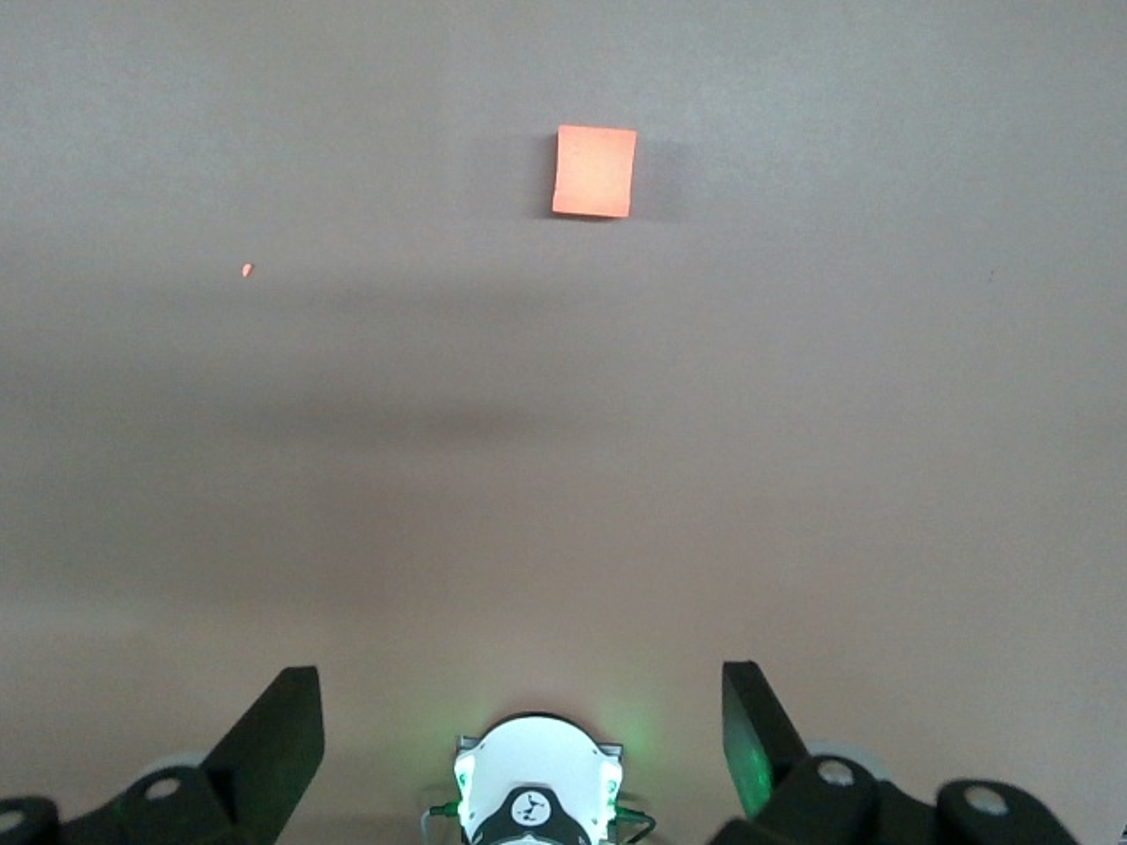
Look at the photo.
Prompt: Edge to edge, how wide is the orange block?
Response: ~2.2 inches.

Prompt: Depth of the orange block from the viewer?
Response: ~20.5 inches.

